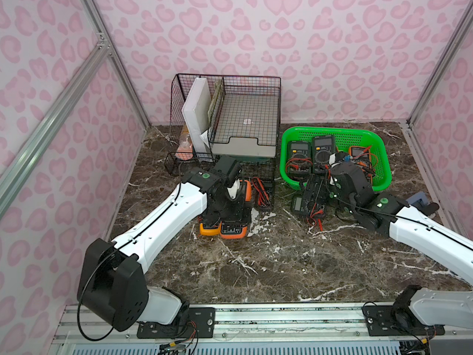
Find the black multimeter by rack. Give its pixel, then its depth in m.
(263, 194), 0.953 m
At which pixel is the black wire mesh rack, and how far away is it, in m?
(232, 123), 1.073 m
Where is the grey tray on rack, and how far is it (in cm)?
(244, 126), 105.3 cm
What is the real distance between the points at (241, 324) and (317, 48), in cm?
91.1
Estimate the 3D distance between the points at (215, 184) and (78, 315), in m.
0.29
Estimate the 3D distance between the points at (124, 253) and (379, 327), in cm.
67.8
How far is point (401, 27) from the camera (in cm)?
94.9
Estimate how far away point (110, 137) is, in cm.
101.7
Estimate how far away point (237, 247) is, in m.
0.89
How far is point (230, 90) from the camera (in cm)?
110.4
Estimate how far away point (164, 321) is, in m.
0.61
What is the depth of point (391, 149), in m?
1.14
